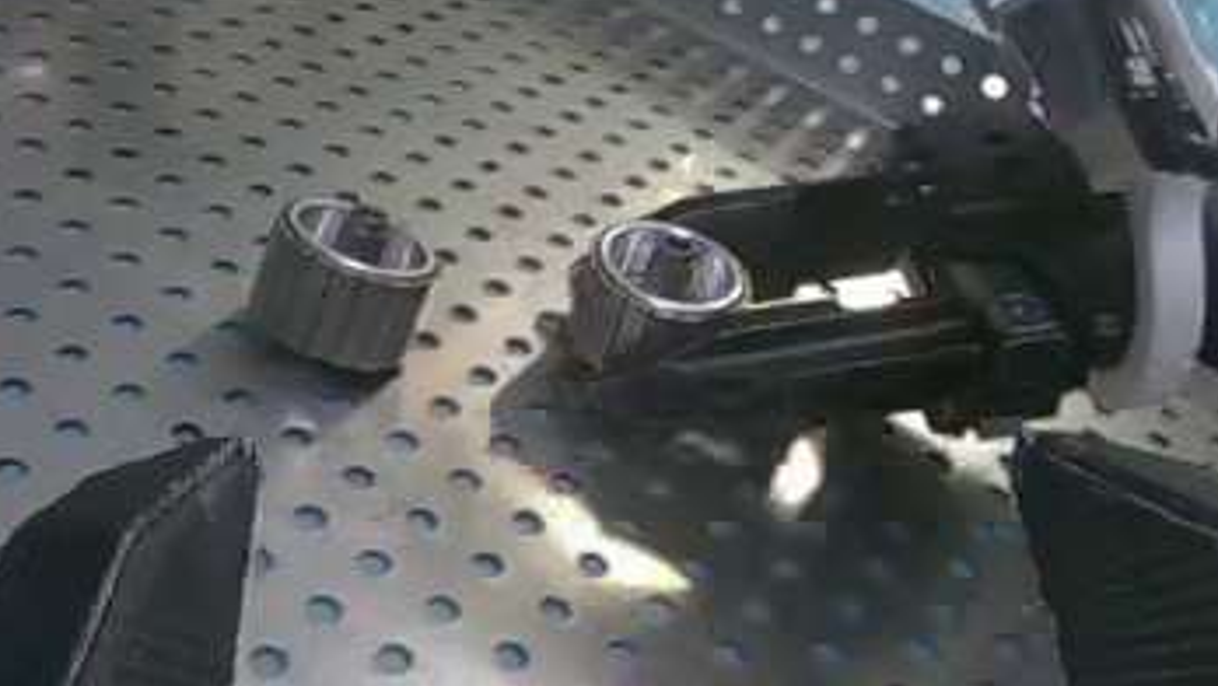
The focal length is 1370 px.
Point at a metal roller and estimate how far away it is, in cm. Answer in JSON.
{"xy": [344, 274], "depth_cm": 25.8}
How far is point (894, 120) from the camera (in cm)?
43.4
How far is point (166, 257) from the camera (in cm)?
28.9
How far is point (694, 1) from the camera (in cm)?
45.3
